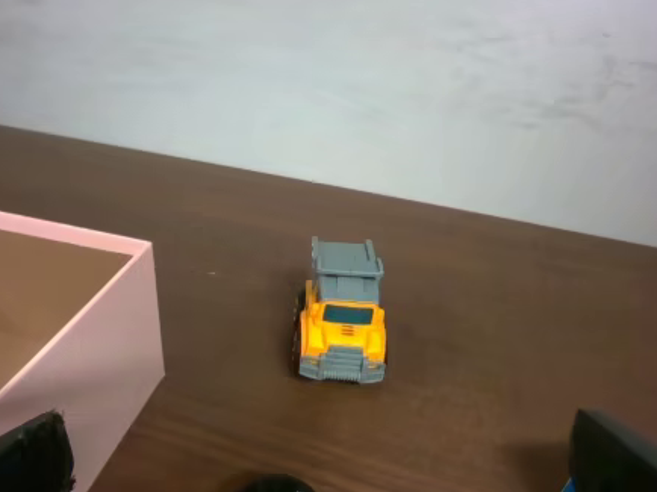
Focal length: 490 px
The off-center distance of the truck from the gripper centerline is 2.0 centimeters right.
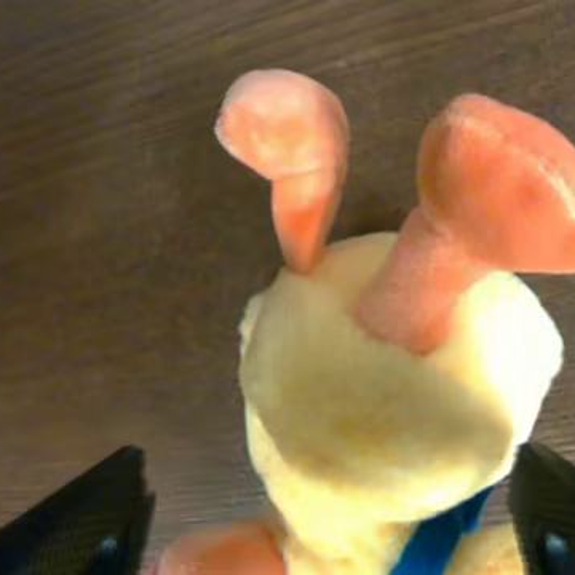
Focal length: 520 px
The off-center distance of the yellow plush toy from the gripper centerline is 1.3 centimeters right.
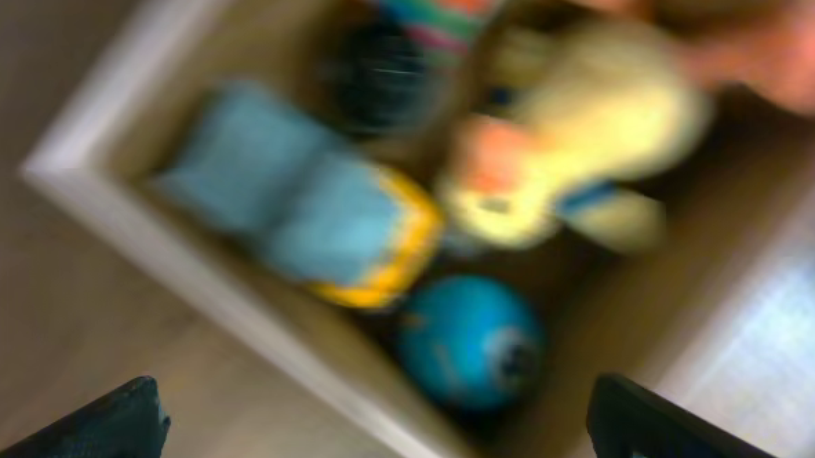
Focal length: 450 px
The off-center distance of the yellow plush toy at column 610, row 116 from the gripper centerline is 8.7 centimeters right.
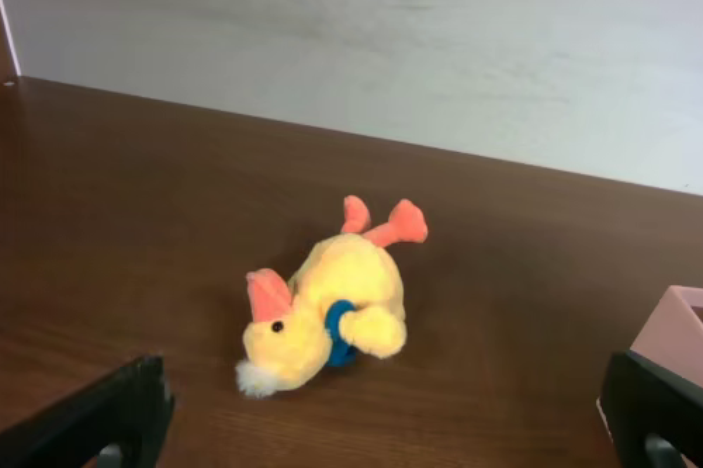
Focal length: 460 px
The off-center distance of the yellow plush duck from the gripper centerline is 3.7 centimeters left.
